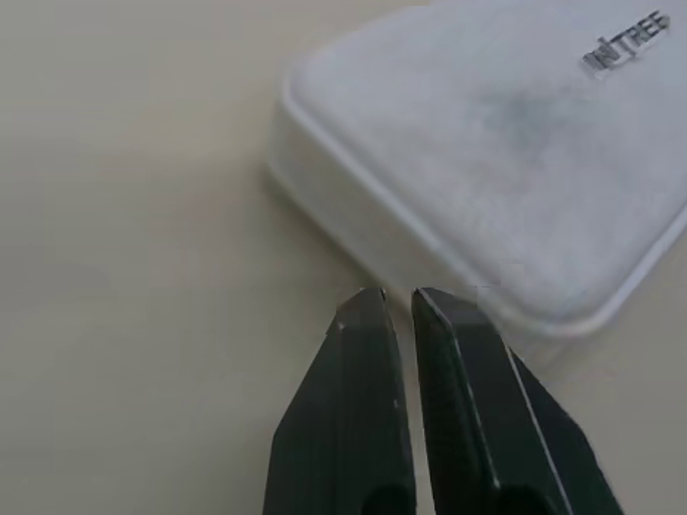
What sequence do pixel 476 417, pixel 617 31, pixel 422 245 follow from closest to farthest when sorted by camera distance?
pixel 476 417 → pixel 422 245 → pixel 617 31

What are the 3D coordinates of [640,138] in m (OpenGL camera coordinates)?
(0.071, 0.029, -0.139)

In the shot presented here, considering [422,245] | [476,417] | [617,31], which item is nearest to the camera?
[476,417]

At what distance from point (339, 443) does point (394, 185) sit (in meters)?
0.065

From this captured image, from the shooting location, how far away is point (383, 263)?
0.406 feet

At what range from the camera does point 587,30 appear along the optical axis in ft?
0.523

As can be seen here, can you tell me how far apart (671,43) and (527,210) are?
0.314 ft

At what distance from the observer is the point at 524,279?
0.107 meters

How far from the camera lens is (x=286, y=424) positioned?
67mm

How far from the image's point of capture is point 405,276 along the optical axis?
0.121 metres

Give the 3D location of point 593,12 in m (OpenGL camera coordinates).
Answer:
(0.072, 0.070, -0.166)

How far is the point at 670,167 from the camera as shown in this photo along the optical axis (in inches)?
5.36

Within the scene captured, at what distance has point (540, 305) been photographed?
10.5 cm

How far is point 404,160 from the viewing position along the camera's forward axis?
117 millimetres

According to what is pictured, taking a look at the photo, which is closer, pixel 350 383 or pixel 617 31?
pixel 350 383

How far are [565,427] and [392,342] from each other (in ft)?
0.075

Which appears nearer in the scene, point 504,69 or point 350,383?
point 350,383

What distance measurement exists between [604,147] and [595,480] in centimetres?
9.4

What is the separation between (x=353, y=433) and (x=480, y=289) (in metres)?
0.055

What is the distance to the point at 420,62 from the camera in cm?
13.5

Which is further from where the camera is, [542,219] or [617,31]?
[617,31]

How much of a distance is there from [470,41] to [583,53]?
0.108ft

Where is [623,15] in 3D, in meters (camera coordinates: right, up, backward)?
(0.082, 0.071, -0.170)
